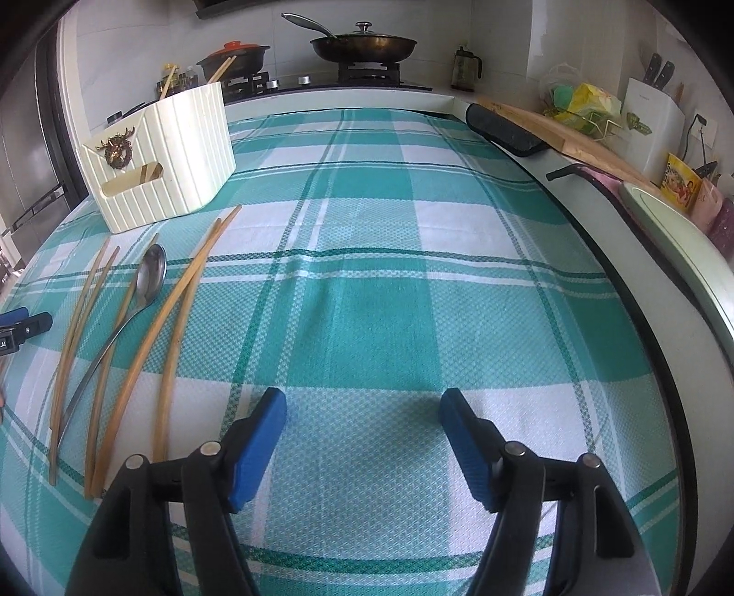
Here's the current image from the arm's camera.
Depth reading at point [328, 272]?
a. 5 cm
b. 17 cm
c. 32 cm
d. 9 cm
b. 17 cm
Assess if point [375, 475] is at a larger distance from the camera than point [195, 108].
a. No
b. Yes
a. No
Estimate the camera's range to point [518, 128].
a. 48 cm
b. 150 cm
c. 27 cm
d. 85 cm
c. 27 cm
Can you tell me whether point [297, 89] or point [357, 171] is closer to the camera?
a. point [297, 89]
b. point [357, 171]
b. point [357, 171]
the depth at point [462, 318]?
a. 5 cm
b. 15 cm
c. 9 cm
b. 15 cm
